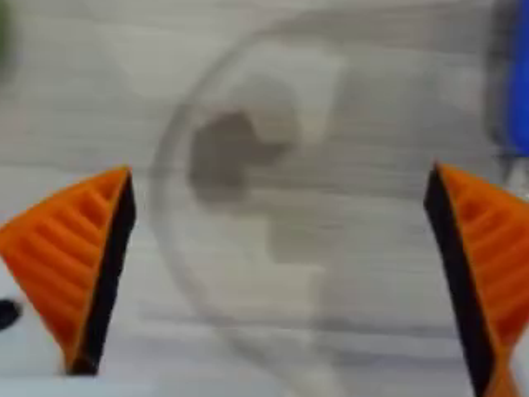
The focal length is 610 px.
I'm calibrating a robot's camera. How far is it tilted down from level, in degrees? 79
